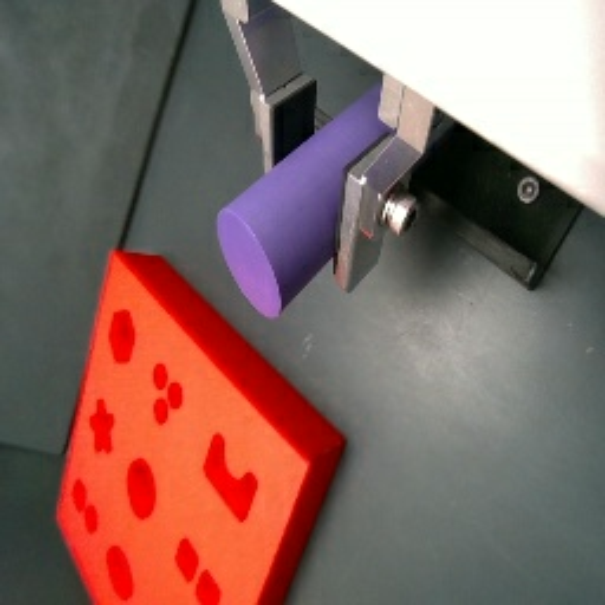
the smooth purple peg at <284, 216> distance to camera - 0.132 m
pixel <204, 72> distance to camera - 0.332 m
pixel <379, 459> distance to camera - 0.240 m
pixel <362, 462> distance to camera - 0.246 m
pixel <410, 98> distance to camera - 0.103 m
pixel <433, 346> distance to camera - 0.221 m
